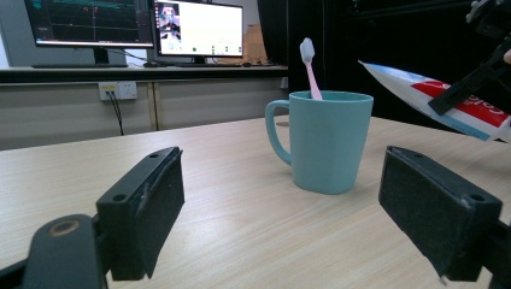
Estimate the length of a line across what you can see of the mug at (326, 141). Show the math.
Real span ≈ 10.9 cm
Endpoints: (268, 132), (363, 147)
Apparent span = √((363 - 268)² + (147 - 132)²) = 96 px
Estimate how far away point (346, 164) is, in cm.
26.7
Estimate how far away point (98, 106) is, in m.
1.270
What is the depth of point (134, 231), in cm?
6.4
